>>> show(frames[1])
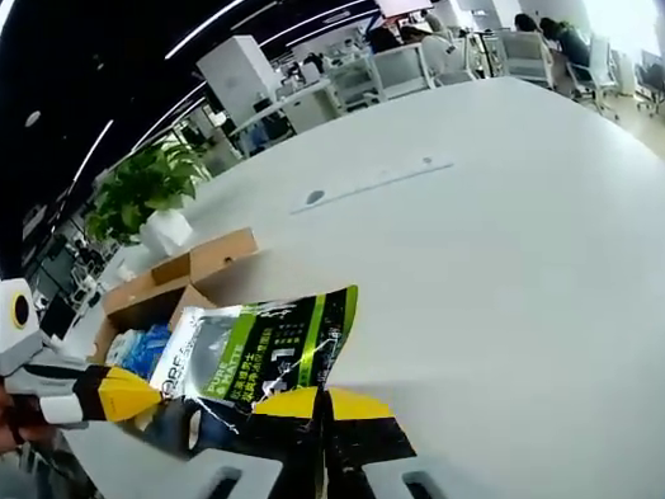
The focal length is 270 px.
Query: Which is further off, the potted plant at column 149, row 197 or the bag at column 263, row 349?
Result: That would be the potted plant.
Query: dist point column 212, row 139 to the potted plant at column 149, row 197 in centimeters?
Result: Roughly 543.9 cm in a straight line.
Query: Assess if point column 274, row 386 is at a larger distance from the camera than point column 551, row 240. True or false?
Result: False.
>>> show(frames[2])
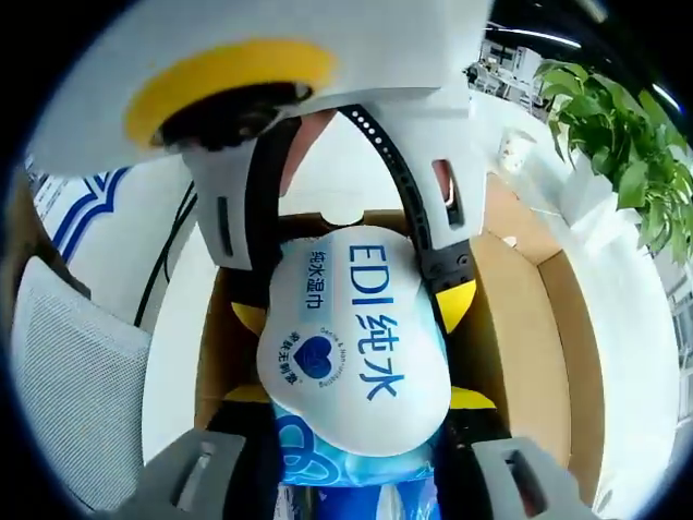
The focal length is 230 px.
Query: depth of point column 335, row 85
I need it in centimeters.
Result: 4.3 cm, roughly.
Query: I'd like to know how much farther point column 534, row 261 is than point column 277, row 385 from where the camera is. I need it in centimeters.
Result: Roughly 11.4 cm farther from the camera.
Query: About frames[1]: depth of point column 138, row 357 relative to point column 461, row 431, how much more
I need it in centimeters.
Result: Just about 13.1 cm.
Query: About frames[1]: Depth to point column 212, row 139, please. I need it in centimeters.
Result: 500.6 cm, roughly.
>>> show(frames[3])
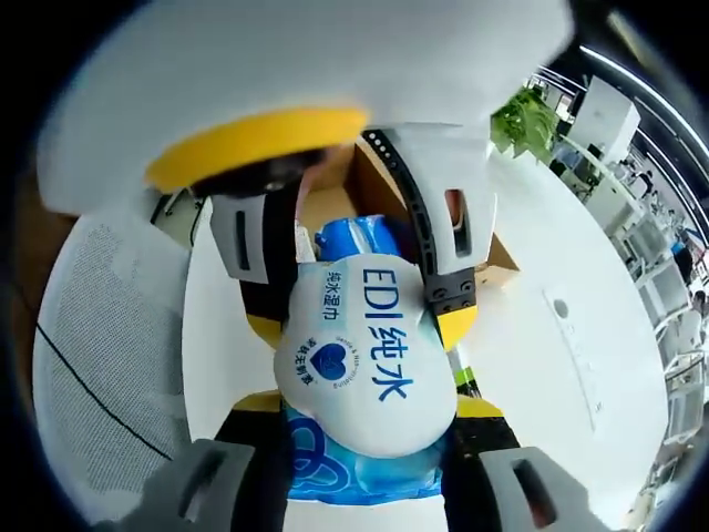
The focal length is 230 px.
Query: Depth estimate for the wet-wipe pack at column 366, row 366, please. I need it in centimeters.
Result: I'd say 7.9 cm.
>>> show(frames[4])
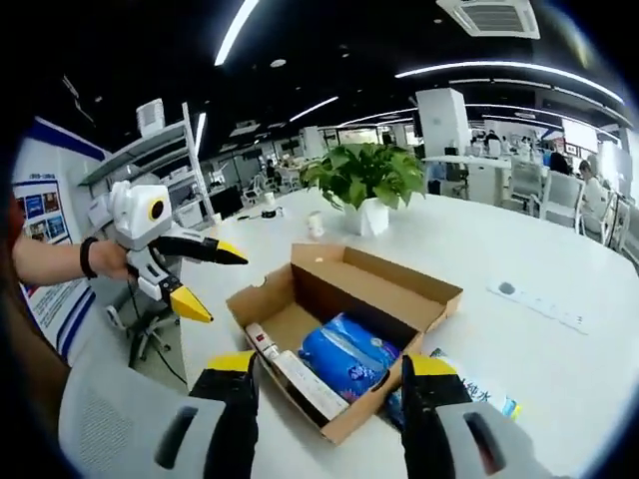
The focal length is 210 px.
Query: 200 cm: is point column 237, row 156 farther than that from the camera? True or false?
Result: True.
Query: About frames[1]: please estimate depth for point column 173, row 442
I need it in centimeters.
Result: Approximately 11.5 cm.
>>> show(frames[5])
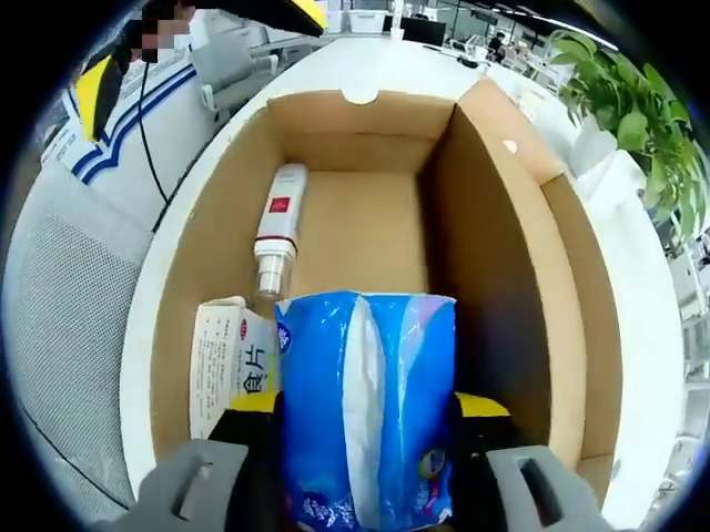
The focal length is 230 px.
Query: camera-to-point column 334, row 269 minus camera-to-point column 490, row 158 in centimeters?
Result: About 6.4 cm further away.
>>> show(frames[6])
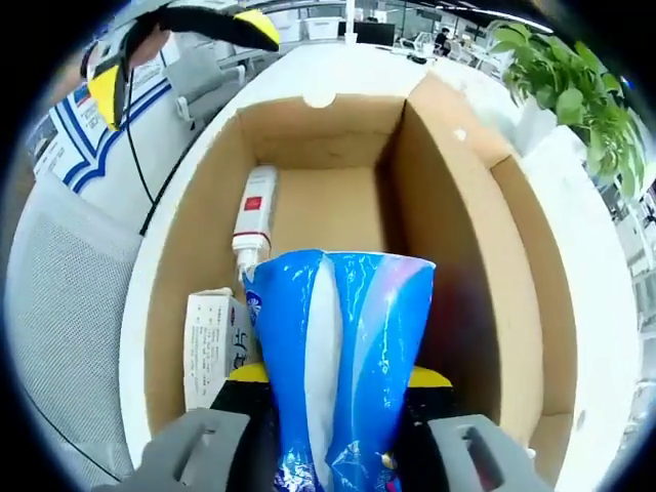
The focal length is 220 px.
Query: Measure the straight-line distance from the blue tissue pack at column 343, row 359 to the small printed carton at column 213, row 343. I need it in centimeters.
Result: Straight line: 6.7 cm.
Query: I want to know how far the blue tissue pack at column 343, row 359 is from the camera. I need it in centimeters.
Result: The camera is 6.8 cm from the blue tissue pack at column 343, row 359.
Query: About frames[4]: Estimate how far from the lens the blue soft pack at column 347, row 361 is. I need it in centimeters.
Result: 23.0 cm or so.
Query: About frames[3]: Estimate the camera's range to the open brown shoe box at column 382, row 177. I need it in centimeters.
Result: Roughly 29.4 cm from the viewpoint.
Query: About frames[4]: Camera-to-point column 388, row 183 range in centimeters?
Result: That's 55.8 cm.
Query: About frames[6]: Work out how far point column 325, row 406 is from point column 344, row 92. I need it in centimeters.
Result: approx 20.9 cm
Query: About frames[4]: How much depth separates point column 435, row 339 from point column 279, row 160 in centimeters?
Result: It's 538.0 cm farther away.
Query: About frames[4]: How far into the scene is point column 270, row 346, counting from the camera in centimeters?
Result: I'd say 31.0 cm.
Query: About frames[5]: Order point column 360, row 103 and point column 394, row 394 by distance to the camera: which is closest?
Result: Closer: point column 394, row 394
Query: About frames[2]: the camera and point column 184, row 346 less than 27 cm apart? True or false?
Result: True.
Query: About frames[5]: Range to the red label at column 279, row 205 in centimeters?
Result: It's 15.8 cm away.
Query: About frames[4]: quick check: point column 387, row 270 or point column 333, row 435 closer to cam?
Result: Pretty sure it's point column 333, row 435.
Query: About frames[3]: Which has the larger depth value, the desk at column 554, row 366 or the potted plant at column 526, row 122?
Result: It would be the potted plant.
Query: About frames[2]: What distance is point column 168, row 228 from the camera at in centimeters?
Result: It's about 134.7 cm away.
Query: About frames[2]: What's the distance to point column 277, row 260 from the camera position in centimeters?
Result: Around 10.4 cm.
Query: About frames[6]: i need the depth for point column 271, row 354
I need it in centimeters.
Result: That's 7.6 cm.
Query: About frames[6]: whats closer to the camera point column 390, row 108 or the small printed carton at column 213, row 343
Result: The small printed carton at column 213, row 343 is the nearer one.
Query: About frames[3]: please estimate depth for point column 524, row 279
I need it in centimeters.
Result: About 33.6 cm.
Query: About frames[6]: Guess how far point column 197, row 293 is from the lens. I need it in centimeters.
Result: Maybe 10.1 cm.
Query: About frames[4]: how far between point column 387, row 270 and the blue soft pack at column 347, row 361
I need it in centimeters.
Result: Around 23.9 cm.
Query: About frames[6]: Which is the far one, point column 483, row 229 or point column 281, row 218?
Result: Point column 281, row 218 is more distant.
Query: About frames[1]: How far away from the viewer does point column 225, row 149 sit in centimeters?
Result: About 483.5 cm from the camera.
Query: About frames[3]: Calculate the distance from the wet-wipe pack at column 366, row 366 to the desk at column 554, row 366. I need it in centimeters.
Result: Roughly 35.1 cm in a straight line.
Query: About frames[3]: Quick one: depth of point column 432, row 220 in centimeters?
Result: Approximately 6.8 cm.
